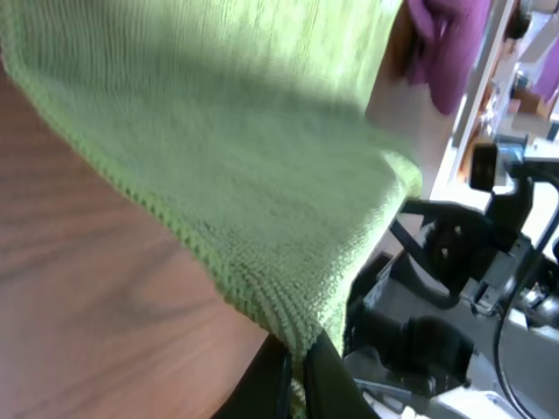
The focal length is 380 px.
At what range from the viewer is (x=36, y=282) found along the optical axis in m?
0.144

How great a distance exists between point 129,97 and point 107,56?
17 millimetres

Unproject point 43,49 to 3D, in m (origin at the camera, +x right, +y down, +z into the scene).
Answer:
(-0.072, -0.049, 0.117)

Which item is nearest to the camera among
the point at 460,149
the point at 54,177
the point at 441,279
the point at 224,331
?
the point at 54,177

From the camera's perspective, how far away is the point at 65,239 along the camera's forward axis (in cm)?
14.8

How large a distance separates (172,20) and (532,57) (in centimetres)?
136.2

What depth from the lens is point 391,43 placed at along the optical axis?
14.59 inches

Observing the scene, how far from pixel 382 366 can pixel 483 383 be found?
4.59 inches

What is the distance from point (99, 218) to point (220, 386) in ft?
0.690

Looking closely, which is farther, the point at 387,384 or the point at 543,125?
the point at 543,125

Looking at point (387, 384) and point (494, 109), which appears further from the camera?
point (494, 109)

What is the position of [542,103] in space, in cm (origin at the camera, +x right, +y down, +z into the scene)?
(116.4, -47.3, 161.7)

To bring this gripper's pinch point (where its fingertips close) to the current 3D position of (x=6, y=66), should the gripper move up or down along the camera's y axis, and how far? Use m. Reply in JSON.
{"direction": "up", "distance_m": 0.075}

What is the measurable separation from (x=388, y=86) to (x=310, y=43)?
0.207 meters

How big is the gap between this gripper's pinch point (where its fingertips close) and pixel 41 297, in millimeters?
108

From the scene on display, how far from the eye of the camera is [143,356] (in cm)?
21.4

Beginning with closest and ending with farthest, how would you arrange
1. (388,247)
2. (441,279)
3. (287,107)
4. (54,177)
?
(54,177) < (287,107) < (441,279) < (388,247)

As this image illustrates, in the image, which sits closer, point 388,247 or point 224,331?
point 224,331

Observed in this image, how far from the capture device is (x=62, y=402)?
0.175m

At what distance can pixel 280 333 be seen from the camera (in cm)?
8.0

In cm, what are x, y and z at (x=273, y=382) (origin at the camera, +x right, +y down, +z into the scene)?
(-0.1, 3.0, 6.5)

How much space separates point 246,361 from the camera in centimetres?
33.8

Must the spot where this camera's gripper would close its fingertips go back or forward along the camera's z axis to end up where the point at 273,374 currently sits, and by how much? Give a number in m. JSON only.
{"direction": "back", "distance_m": 0.028}

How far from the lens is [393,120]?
471mm

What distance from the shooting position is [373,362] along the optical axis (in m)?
0.474

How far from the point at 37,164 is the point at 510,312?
35.1 centimetres

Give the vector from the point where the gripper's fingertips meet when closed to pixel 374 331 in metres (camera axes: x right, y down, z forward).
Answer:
(0.120, 0.124, 0.389)
